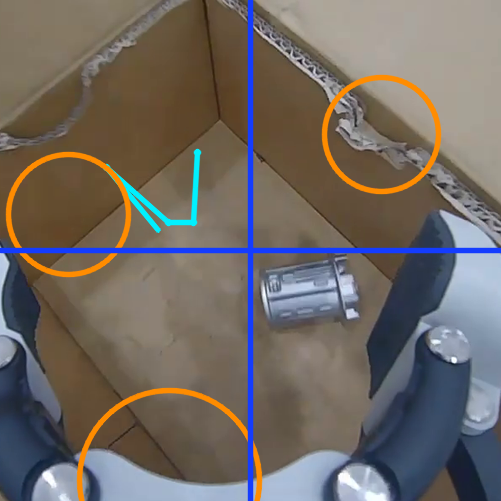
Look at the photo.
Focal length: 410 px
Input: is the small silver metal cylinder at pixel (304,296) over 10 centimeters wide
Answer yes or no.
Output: No.
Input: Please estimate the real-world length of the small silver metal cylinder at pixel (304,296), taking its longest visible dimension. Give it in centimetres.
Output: 6.9
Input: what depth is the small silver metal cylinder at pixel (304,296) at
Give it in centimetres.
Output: 29.1
